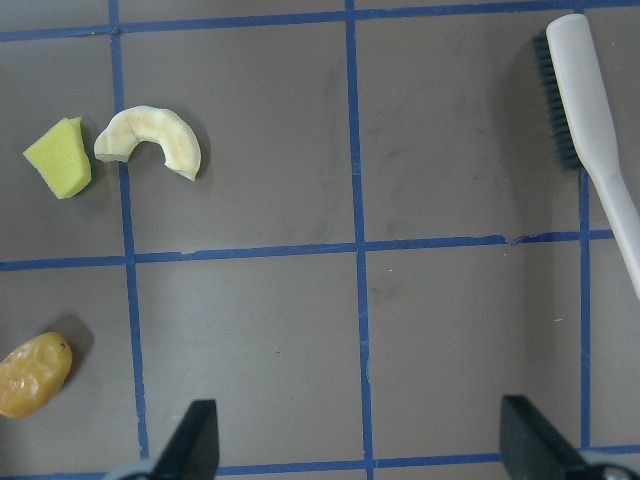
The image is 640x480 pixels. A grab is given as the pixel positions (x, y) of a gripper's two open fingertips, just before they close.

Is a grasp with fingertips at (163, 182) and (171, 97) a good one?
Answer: Yes

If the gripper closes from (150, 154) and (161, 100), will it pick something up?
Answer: Yes

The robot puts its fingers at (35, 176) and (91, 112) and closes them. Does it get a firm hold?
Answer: Yes

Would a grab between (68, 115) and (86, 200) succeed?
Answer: Yes

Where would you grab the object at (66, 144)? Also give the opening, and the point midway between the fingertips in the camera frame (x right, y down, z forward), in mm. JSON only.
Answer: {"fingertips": [[36, 135], [106, 180]], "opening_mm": 87, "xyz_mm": [-266, -83, 482]}

